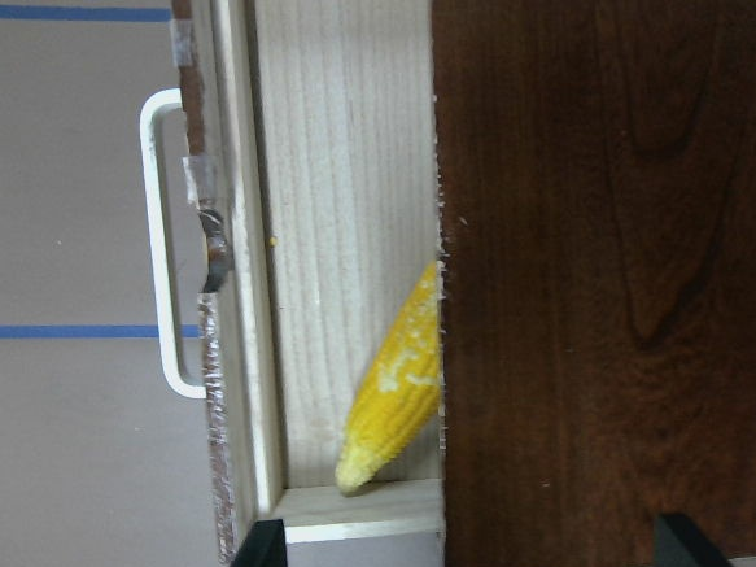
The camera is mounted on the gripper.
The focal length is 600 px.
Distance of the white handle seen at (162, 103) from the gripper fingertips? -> 0.270 m
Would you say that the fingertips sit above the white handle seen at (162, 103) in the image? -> no
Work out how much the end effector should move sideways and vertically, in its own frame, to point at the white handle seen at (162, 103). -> left by 0.147 m / up by 0.149 m
